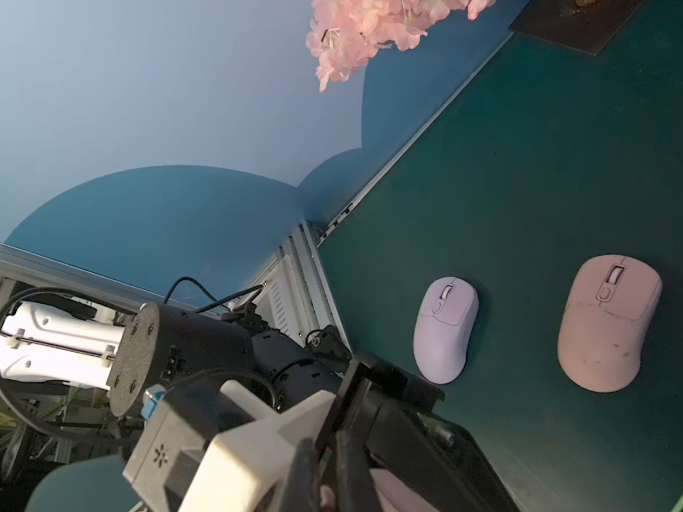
viewer distance to the purple mouse at pixel 446,326: 0.437 m
camera depth of the point at 624,46: 0.444 m
Distance (the purple mouse at pixel 446,326, the point at 194,76): 0.433 m
the point at 350,64 distance from viewpoint: 0.397 m
depth to the point at 270,216: 0.702 m
the point at 194,76 camera range: 0.506 m
less depth (the point at 120,324 vs the point at 487,67): the point at 120,324
the point at 90,212 camera distance: 0.590 m
